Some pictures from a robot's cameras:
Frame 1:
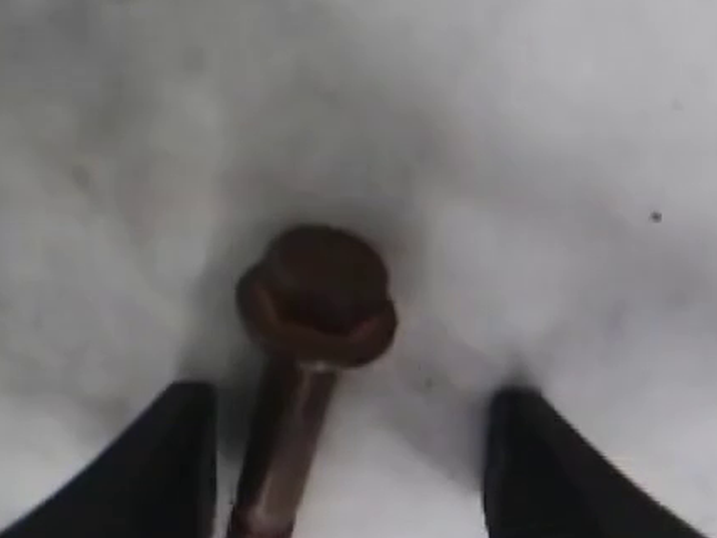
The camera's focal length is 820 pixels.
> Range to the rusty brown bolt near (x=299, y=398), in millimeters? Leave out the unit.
112
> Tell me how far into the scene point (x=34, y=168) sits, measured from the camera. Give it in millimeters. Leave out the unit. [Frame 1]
112
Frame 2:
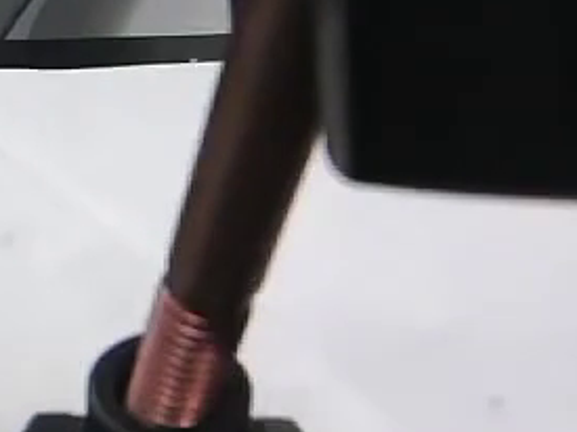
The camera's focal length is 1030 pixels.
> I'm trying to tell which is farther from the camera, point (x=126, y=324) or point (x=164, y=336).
point (x=126, y=324)
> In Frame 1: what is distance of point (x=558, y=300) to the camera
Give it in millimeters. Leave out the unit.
118
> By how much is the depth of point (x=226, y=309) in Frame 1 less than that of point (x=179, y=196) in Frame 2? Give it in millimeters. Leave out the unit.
416
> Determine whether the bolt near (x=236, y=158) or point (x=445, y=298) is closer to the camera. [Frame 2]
bolt near (x=236, y=158)
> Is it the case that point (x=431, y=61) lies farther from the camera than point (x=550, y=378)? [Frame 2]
no
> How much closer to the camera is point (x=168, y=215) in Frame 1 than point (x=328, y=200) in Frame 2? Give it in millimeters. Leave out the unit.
481
